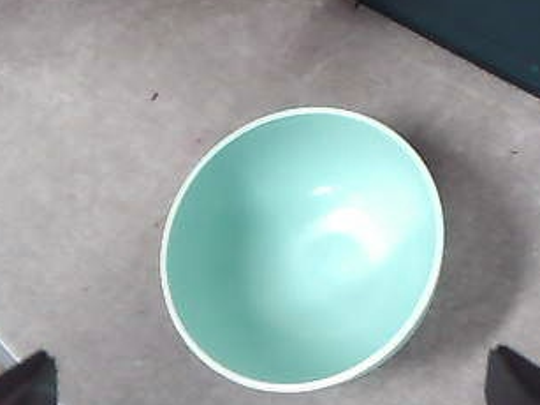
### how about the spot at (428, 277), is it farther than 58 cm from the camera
no

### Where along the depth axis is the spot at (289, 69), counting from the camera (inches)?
16.4 in

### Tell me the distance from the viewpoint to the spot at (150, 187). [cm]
42.1 cm

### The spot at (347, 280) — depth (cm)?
35.5 cm

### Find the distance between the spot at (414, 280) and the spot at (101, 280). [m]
0.169 m

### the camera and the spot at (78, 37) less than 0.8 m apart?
yes

